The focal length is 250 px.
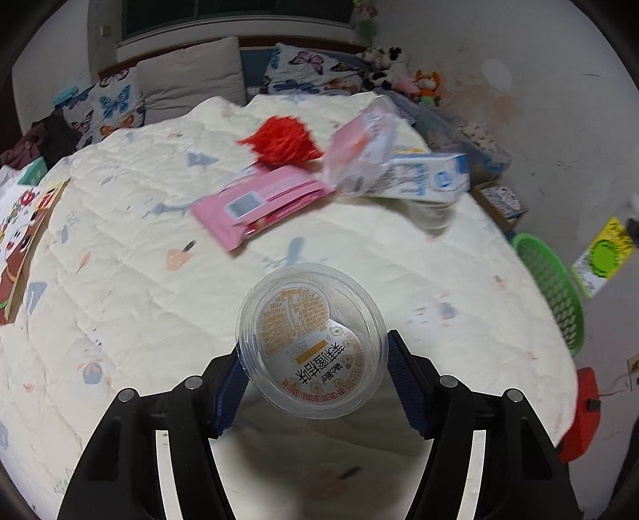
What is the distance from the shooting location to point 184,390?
0.220 feet

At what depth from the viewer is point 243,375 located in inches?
3.87

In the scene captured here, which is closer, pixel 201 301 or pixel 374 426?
pixel 374 426

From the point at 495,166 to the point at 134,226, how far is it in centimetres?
114.6

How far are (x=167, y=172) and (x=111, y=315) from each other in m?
0.189

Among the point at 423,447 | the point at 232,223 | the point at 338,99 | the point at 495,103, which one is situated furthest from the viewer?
the point at 495,103

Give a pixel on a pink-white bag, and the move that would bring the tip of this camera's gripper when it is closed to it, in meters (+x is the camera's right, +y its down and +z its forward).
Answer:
(360,148), offset (0.041, -0.157, 0.090)

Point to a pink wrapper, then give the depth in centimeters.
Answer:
[260,204], 19.8 centimeters

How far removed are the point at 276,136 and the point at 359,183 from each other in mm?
93

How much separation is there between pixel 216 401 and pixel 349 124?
0.265 metres

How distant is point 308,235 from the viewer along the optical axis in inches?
8.62

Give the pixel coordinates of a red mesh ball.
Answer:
[284, 140]

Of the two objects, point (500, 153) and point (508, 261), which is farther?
point (500, 153)

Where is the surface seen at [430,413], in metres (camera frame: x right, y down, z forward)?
(0.036, 0.045, 0.064)

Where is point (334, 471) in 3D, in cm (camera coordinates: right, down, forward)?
(1.0, 12.6, 11.7)

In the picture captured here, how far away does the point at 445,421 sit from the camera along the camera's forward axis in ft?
0.183

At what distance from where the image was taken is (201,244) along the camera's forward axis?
196mm

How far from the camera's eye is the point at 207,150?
0.917 feet

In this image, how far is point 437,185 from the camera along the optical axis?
19.0cm

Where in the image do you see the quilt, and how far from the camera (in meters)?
(120, 280), 0.165 meters

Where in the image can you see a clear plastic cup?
(312, 340)

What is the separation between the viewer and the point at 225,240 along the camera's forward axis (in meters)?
0.184

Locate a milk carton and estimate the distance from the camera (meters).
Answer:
[423,180], 0.198 meters
